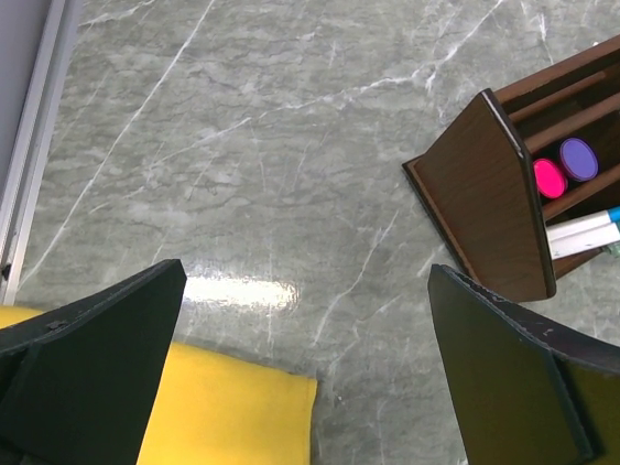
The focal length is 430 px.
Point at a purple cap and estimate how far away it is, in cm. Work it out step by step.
Location: (579, 162)
Edges: (567, 139), (588, 180)
Size in the image = √((588 − 567)² + (180 − 139)²) = 46 px
Actual size ≈ 2.6 cm
Depth = focal length × actual size / size in the image = 430 × 2.6 / 46 = 24.3 cm
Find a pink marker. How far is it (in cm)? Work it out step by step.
Location: (552, 184)
Edges: (547, 160), (554, 197)
Size in the image = √((554 − 547)² + (197 − 160)²) = 38 px
Actual size ≈ 2.4 cm
Depth = focal length × actual size / size in the image = 430 × 2.4 / 38 = 27.2 cm
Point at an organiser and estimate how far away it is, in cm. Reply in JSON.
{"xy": [508, 248], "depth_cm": 28.9}
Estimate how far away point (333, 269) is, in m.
0.352
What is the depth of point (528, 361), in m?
0.078
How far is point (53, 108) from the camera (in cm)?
36.0
